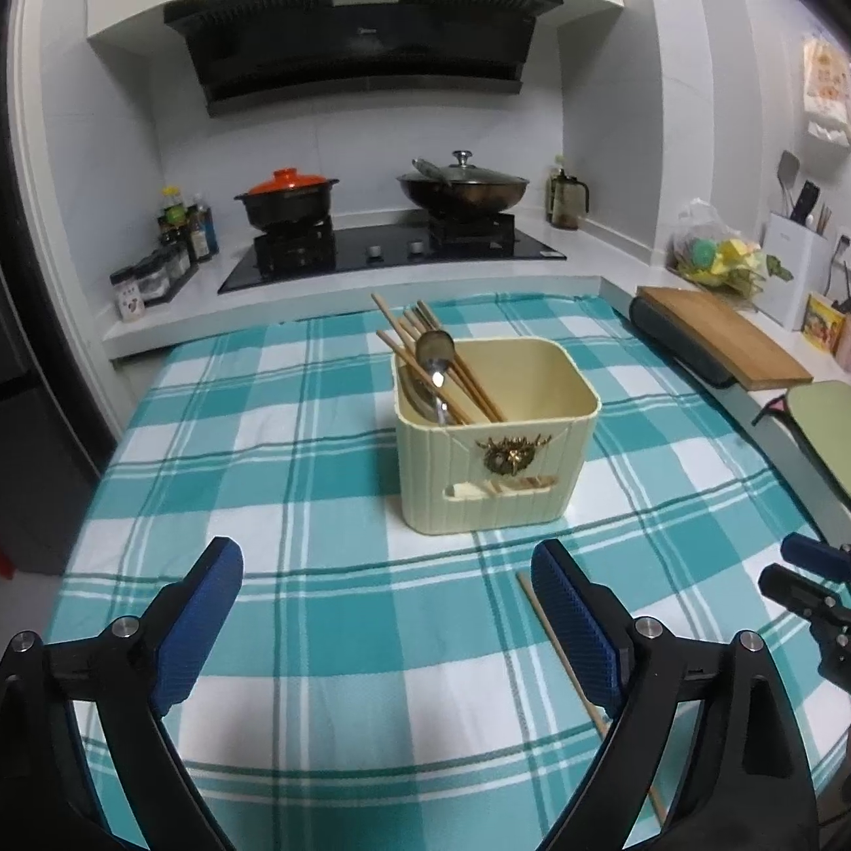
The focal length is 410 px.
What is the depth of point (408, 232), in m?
0.968
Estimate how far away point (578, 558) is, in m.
0.313
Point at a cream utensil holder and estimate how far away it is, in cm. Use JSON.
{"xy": [484, 474], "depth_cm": 29.9}
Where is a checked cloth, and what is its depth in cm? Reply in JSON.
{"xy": [381, 692], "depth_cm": 24.6}
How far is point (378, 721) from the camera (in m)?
0.228
